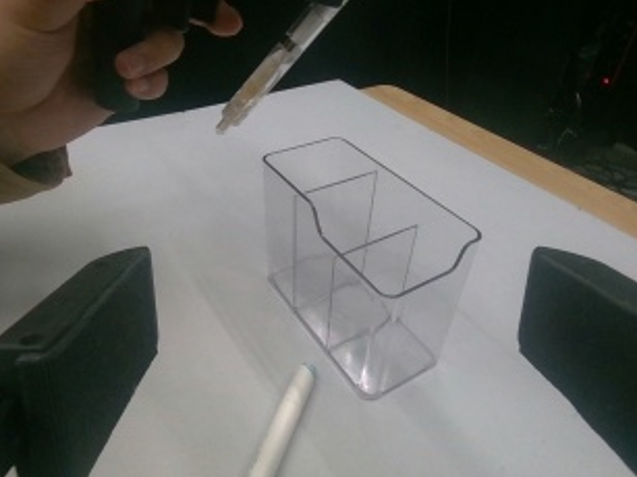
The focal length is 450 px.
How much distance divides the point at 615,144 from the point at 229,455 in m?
2.357

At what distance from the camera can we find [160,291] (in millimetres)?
324

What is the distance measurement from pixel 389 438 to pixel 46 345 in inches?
8.82

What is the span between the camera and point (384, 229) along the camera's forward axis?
0.290 m

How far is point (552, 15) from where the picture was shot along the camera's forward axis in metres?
1.425

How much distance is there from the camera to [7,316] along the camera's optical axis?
295 millimetres

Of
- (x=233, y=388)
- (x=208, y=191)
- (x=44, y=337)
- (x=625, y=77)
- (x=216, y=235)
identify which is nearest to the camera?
(x=44, y=337)

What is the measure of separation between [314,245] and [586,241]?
10.88 inches

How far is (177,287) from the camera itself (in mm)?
328

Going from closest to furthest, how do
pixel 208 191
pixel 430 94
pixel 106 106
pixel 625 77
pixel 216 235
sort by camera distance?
pixel 106 106 < pixel 216 235 < pixel 208 191 < pixel 430 94 < pixel 625 77

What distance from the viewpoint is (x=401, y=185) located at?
26.8 cm

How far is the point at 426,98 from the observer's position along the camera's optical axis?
4.823ft

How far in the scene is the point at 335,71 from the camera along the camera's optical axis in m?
1.208

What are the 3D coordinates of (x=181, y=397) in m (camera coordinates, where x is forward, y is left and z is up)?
(0.258, 0.080, -0.093)

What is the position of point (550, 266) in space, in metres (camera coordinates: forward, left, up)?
(0.082, -0.041, -0.005)

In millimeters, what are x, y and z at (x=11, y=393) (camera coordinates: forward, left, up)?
(58, 41, -21)

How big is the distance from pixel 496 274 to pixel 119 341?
0.333 meters

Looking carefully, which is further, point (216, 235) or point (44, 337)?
point (216, 235)

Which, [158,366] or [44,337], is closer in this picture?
[44,337]

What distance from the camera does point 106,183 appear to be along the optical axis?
0.433 m

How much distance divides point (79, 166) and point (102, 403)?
17.65 inches

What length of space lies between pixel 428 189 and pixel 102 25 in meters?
0.330

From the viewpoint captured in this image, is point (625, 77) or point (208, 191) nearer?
point (208, 191)
